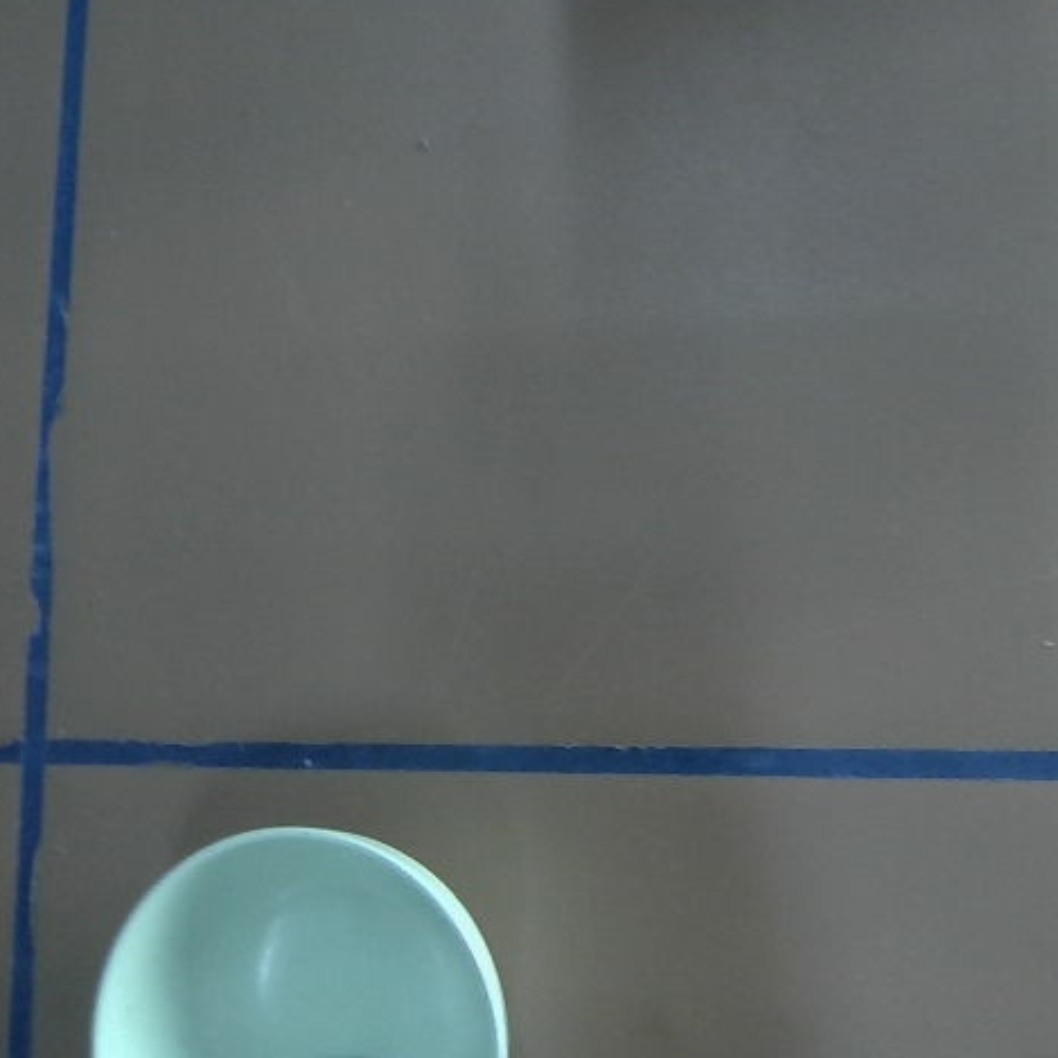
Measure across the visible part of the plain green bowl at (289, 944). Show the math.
Actual size: about 12.3 cm
Edges: (116, 942), (483, 942)
Apparent size = 483 - 116 = 367 px
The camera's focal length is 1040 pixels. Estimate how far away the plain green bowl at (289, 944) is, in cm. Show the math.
Distance from the camera = focal length * actual size / apparent size = 1040 * 12.3 / 367 = 34.9 cm
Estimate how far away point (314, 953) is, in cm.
37.7
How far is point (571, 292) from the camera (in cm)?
39.7
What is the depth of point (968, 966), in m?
0.352
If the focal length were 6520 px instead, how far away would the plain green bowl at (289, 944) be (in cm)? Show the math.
Distance from the camera = focal length * actual size / apparent size = 6520 * 12.3 / 367 = 218.5 cm
